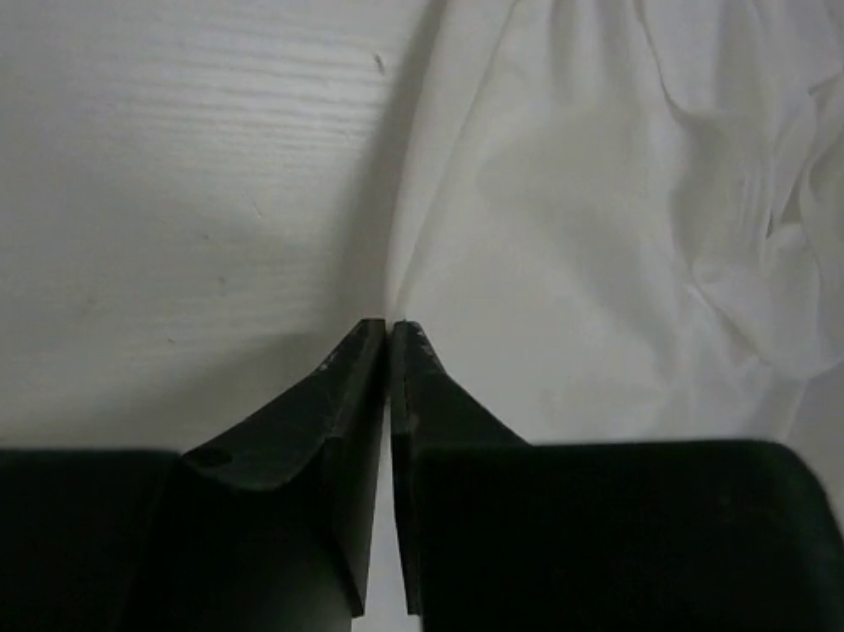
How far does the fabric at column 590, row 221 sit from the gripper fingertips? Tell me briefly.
About 0.082 m.
